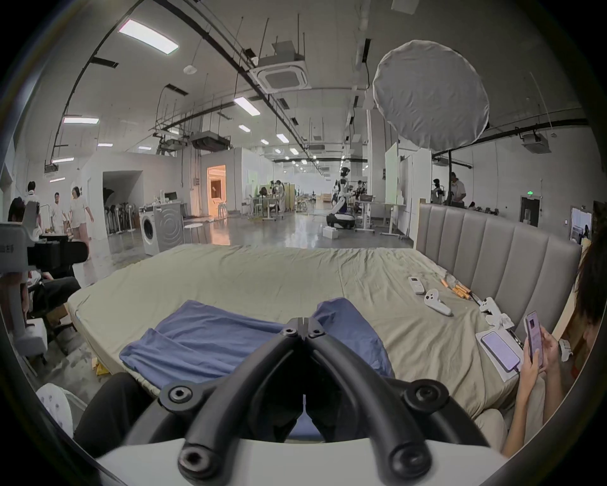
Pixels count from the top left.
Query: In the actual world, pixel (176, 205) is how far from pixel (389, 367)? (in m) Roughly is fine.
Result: 3.3 meters
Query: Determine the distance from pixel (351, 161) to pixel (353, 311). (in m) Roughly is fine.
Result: 7.5 meters
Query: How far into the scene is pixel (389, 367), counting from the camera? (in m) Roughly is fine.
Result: 0.3 meters
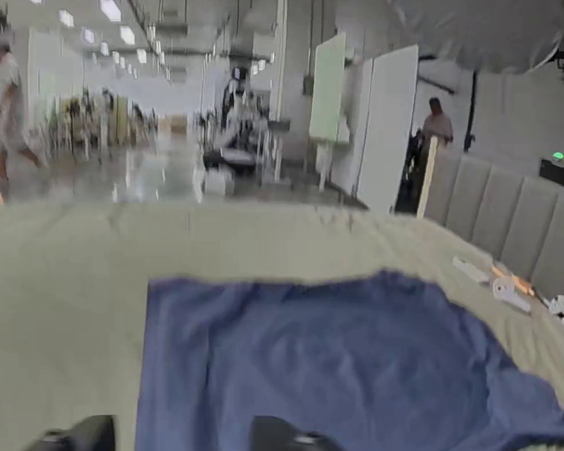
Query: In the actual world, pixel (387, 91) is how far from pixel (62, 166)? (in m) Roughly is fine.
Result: 4.6 meters
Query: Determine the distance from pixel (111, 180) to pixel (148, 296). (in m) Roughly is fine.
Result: 3.8 meters
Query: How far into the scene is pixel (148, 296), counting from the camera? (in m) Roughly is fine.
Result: 0.5 meters
